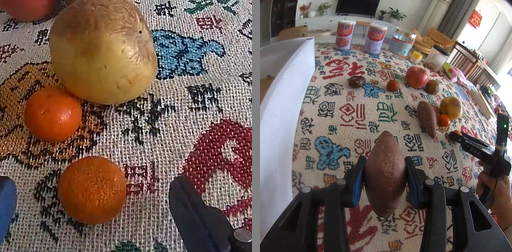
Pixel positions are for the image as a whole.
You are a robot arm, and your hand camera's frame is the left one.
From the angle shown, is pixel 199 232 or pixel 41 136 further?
pixel 41 136

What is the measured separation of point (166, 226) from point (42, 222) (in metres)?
0.062

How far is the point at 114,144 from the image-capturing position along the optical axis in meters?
0.152

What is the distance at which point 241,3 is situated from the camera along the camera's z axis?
0.217 meters

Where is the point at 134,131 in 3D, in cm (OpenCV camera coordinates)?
(0.5, 0.3, 15.5)

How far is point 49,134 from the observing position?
145 millimetres

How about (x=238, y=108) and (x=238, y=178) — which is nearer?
(x=238, y=178)

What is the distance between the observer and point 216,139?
14.7 cm

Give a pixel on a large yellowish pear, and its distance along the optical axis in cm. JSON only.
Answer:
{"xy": [104, 50], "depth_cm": 12.3}

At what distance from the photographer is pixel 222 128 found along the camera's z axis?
0.490 ft

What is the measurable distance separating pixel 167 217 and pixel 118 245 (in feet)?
0.087

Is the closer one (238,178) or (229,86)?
(238,178)

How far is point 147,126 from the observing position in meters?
0.156

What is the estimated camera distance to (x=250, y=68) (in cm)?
17.3

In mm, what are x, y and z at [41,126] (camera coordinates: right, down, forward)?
(-45, 0, 143)

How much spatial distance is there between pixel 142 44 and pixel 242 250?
0.103 metres

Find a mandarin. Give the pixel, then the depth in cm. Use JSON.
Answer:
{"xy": [92, 189], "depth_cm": 11.7}

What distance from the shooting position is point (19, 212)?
13.4cm

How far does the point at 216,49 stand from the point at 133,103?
0.078m
